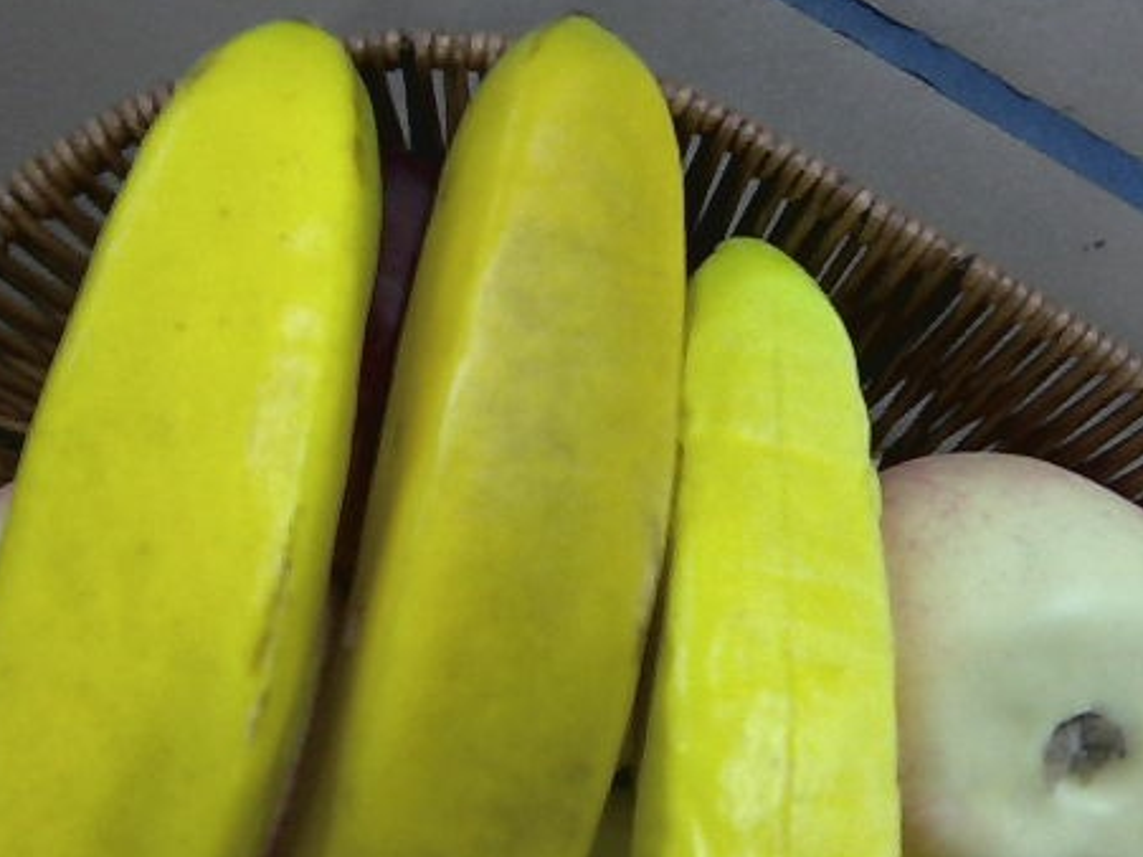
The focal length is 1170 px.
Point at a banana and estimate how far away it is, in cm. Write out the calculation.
Location: (127, 723)
Edge pixels: (13, 507), (324, 589)
Span in the image = √((324 - 13)² + (589 - 507)²) = 322 px
Actual span ≈ 3.7 cm
Depth = focal length · actual span / span in the image = 1170 · 3.7 / 322 = 13.4 cm
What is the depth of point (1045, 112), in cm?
26.1
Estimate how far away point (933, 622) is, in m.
0.18
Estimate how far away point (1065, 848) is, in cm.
17.8
